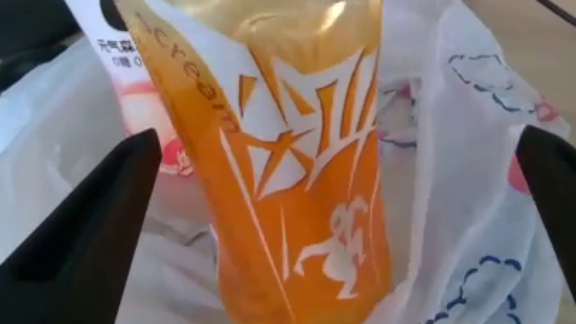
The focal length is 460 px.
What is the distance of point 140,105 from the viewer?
0.190 metres

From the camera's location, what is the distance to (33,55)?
316 mm

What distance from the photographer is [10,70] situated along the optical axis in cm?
30.7

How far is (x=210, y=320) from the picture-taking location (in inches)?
6.77

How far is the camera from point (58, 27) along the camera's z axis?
0.384 metres
